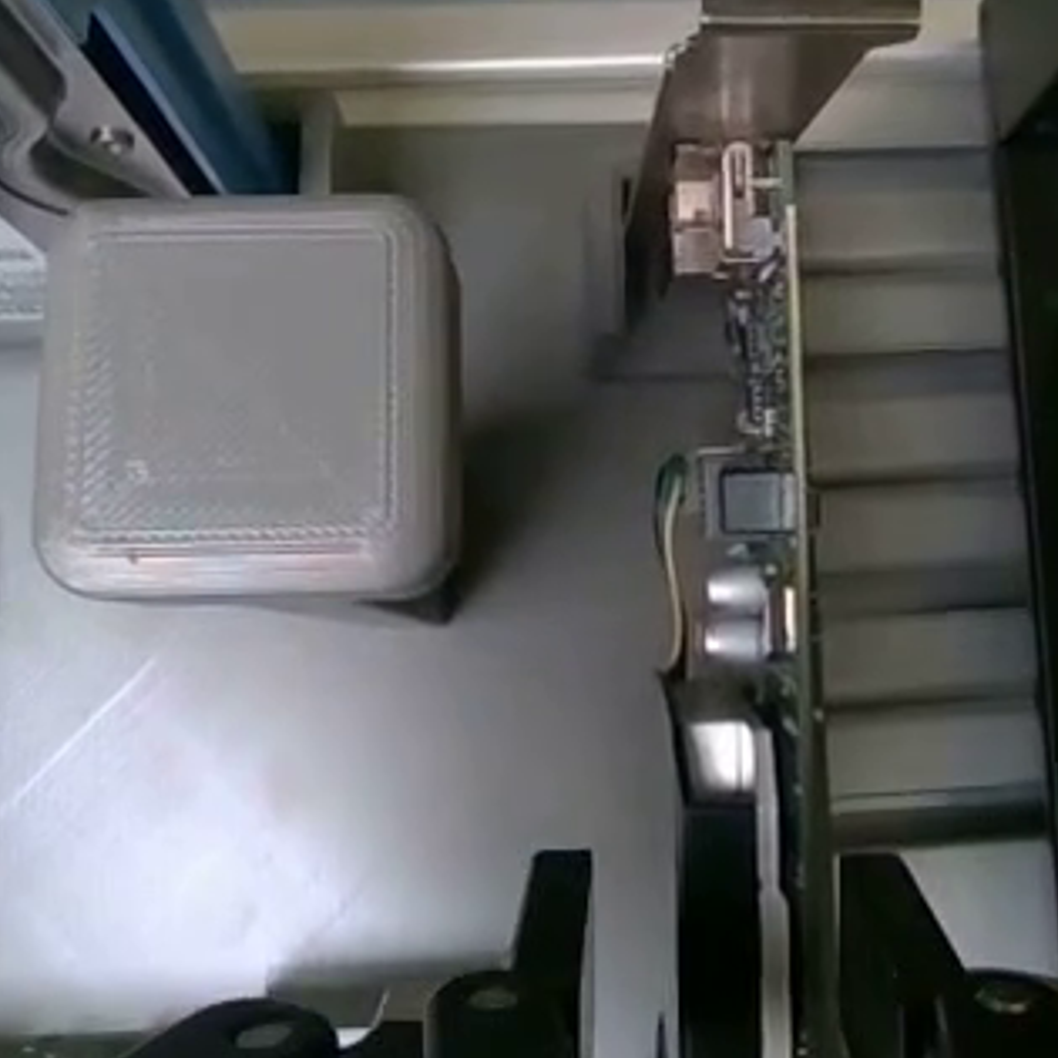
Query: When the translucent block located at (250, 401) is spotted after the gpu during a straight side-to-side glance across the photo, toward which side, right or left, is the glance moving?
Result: left
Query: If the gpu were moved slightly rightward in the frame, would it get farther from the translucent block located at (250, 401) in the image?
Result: yes
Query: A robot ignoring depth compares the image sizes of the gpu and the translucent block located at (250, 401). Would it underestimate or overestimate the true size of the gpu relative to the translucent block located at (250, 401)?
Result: underestimate
